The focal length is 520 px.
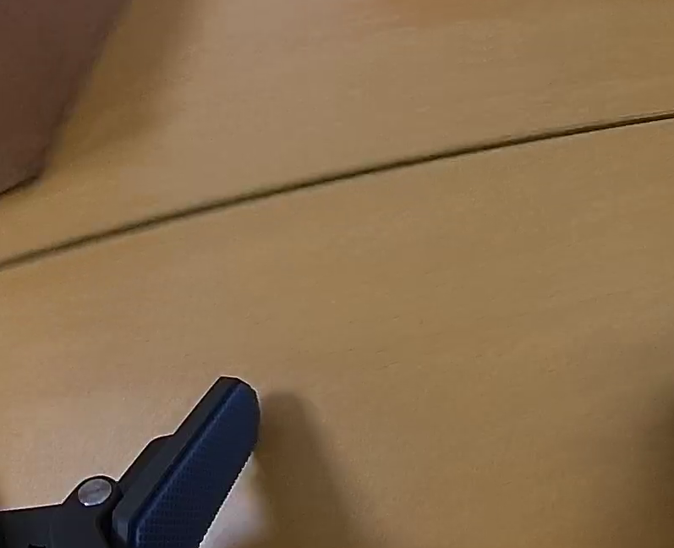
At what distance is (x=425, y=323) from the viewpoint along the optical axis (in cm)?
11.4

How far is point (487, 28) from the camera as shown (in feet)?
0.539

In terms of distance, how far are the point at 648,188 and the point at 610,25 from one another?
7.9 cm

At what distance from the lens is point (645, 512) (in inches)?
3.22

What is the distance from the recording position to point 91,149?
177 mm

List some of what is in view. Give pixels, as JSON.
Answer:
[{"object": "brown cardboard box", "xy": [5, 19]}]

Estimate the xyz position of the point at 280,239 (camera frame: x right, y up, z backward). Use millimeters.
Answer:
(-15, 9, -135)

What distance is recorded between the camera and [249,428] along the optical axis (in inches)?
4.25

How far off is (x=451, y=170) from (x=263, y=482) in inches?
3.58

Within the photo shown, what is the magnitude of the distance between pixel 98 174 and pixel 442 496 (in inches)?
5.86

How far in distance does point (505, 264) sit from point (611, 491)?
57 millimetres

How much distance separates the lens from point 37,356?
136 mm

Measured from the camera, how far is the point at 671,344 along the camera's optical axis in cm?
9.6

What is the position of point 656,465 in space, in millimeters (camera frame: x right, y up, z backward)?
(61, -41, -85)

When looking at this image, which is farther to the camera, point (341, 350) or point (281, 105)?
point (281, 105)

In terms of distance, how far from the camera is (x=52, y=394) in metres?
0.128

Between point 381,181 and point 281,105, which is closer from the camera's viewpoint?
point 381,181

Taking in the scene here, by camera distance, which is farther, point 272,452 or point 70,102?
point 70,102
